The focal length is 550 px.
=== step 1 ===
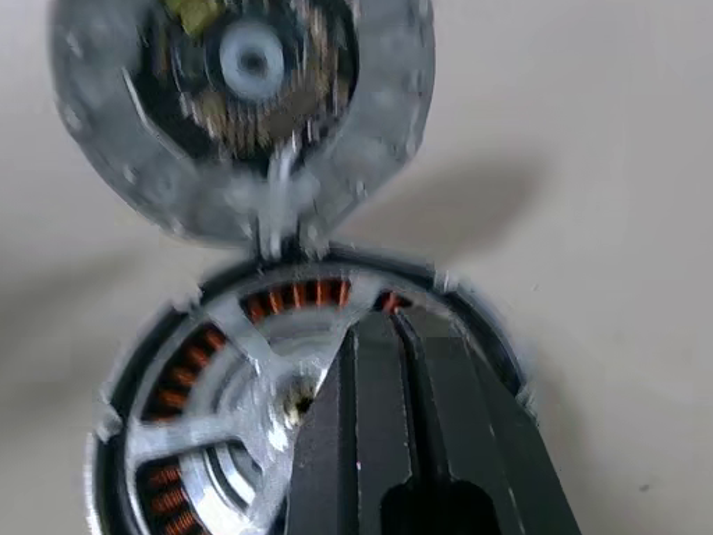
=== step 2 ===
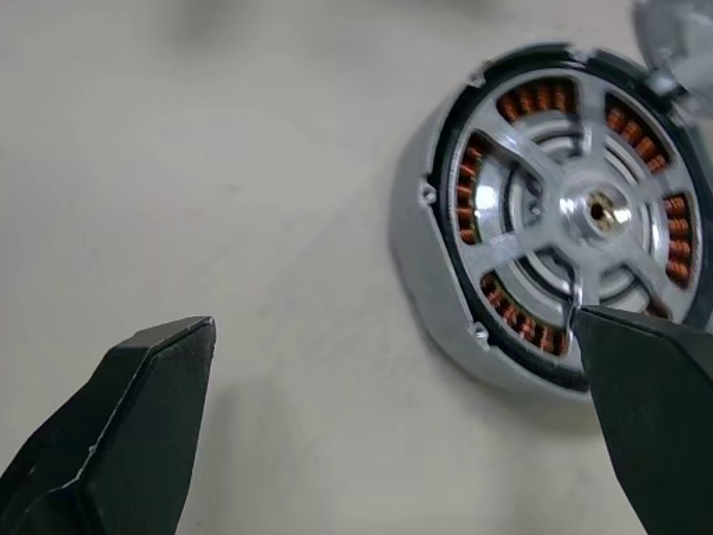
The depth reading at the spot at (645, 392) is 82 mm.
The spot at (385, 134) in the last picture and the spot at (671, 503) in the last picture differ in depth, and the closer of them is the spot at (671, 503) in the last picture.
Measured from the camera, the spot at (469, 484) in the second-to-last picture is 61 mm away.
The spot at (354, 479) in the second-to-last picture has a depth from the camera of 61 mm.
